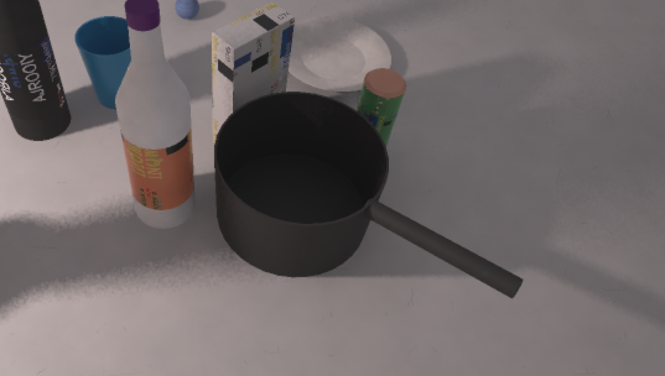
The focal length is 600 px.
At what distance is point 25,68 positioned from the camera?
26.80 inches

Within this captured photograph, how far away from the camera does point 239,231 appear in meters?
0.67

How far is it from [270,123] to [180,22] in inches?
12.72

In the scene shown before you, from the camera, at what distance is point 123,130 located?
0.60 metres

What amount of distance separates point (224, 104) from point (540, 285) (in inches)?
17.60

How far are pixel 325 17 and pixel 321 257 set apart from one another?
1.577 ft

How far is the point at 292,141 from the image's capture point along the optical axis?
806 mm

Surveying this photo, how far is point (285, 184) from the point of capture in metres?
0.79

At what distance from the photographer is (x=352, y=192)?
0.80 meters

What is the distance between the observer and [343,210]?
0.78 meters

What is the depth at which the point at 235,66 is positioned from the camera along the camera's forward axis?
2.230ft

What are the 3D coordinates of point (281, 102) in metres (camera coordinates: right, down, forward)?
(-0.064, -0.108, 0.745)

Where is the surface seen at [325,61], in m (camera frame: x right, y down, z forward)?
(-0.013, -0.202, 0.952)

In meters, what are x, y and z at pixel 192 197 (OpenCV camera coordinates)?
(-0.172, 0.012, 0.723)

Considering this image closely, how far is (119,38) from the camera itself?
0.81 meters
